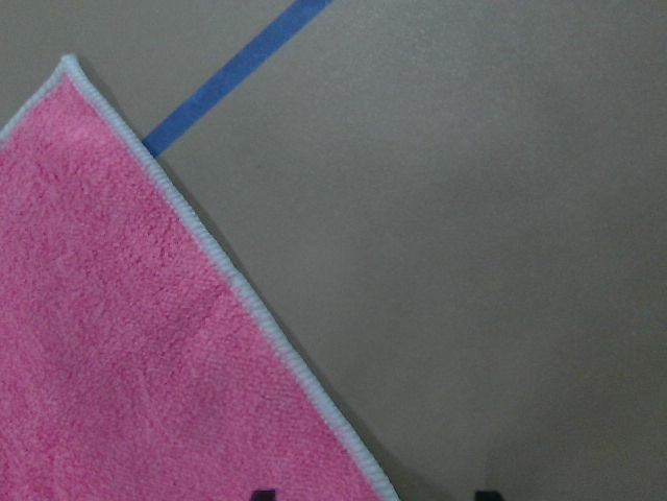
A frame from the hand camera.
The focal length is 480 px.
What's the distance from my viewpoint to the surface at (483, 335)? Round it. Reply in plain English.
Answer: Its depth is about 16 cm.
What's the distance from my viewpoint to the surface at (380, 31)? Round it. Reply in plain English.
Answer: Its depth is about 17 cm.
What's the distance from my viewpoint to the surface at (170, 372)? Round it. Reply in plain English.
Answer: Its depth is about 19 cm.
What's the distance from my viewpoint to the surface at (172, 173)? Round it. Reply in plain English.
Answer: Its depth is about 19 cm.
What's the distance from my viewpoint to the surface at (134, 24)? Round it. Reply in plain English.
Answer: Its depth is about 20 cm.
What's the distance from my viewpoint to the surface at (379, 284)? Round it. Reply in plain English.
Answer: Its depth is about 17 cm.
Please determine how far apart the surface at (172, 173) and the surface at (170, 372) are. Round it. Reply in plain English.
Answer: My estimate is 8 cm.
